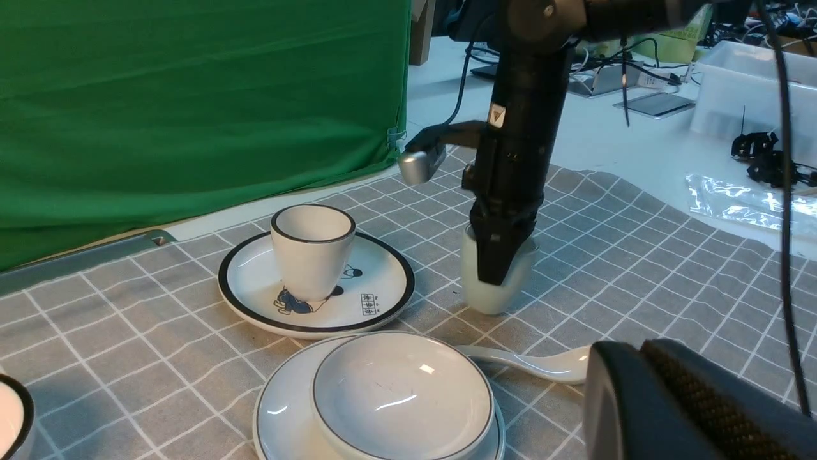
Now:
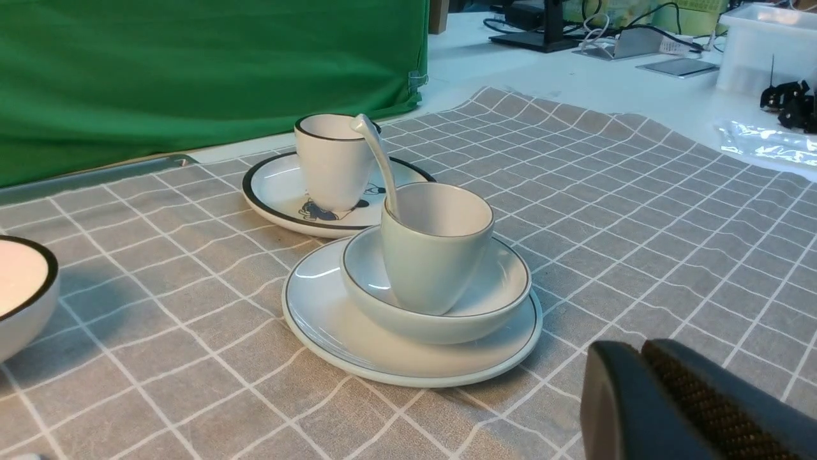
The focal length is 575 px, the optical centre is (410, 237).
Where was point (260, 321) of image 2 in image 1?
[231, 445]
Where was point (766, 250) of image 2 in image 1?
[725, 337]
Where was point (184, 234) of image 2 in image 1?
[159, 334]
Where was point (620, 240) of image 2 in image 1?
[585, 329]
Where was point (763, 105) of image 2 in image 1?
[734, 153]
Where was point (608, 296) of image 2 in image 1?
[571, 400]
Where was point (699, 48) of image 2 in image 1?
[677, 81]
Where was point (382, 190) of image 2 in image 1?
[357, 273]
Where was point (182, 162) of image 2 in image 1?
[160, 240]
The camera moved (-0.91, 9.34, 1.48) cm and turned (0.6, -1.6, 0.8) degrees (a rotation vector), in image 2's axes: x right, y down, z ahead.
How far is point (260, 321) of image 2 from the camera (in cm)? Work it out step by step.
Match in image 1: (231, 445)
Lens distortion: small
Corrected for the turn = (231, 445) rotated by (-0.6, 1.6, -0.8) degrees = (251, 452)
Shift in y = 452 − 321 = 131 px
Pixels from centre = 452 − 237 = 215 px
Depth = (focal length × move down − pixels from centre × move ahead) ÷ shift = (575 × 9.34 − 215 × 1.48) ÷ 131 = (5370.5 − 318.2) ÷ 131 = 5052.3 ÷ 131 = 38.6 cm
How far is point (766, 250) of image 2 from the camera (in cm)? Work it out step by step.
Match in image 1: (725, 337)
Lens distortion: small
Corrected for the turn = (725, 337) rotated by (-0.6, 1.6, -0.8) degrees = (748, 340)
Shift in y = 340 − 250 = 90 px
Pixels from centre = 340 − 237 = 103 px
Depth = (focal length × move down − pixels from centre × move ahead) ÷ shift = (575 × 9.34 − 103 × 1.48) ÷ 90 = (5370.5 − 152.44) ÷ 90 = 5218.06 ÷ 90 = 58.0 cm
